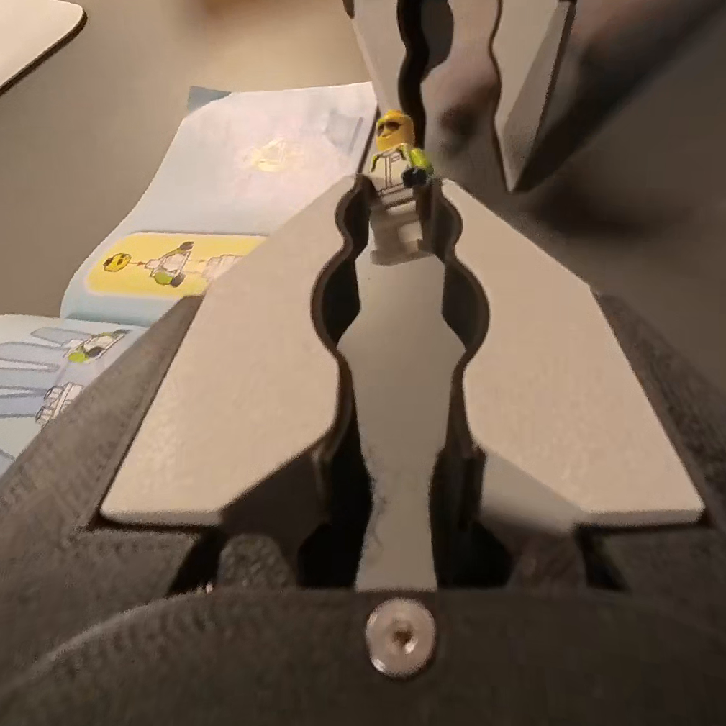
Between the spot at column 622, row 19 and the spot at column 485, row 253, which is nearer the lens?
the spot at column 485, row 253

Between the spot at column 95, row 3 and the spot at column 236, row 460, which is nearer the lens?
the spot at column 236, row 460

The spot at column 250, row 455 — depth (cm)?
around 7.5 cm

